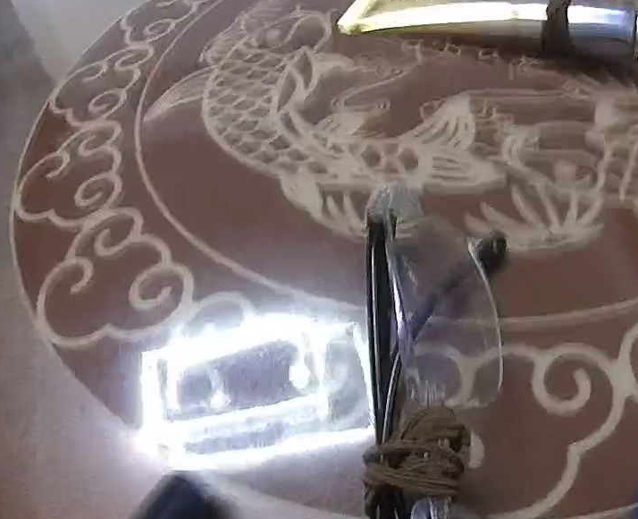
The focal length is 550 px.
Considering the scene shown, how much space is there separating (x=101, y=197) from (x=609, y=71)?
0.192m

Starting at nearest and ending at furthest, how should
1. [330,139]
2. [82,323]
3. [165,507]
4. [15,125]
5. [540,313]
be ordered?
1. [165,507]
2. [540,313]
3. [82,323]
4. [330,139]
5. [15,125]

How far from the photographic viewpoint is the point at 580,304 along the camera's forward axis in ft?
0.428

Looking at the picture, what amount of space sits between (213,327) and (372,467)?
0.211 ft

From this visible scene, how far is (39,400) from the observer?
0.142 meters

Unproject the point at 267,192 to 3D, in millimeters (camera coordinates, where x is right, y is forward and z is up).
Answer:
(-16, 169, 20)

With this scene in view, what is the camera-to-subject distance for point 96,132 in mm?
205

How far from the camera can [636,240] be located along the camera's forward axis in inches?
5.46

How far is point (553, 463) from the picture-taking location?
0.359ft

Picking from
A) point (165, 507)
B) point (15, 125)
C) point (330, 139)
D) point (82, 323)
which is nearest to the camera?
point (165, 507)

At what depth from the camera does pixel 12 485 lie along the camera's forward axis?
0.129 meters

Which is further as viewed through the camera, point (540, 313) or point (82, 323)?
point (82, 323)

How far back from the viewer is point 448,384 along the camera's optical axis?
125 millimetres

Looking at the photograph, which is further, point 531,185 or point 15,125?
point 15,125

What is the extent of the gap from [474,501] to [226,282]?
87 mm

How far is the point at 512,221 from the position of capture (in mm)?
148

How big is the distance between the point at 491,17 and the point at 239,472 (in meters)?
0.179

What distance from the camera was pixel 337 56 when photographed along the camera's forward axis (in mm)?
205

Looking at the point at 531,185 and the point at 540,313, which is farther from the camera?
the point at 531,185

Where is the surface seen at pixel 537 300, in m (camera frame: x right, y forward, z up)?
(0.056, 0.133, -0.010)

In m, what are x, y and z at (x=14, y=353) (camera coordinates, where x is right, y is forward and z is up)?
(-0.097, 0.153, -0.026)

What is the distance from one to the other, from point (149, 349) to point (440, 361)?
3.04 inches

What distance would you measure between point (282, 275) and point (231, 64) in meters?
0.108
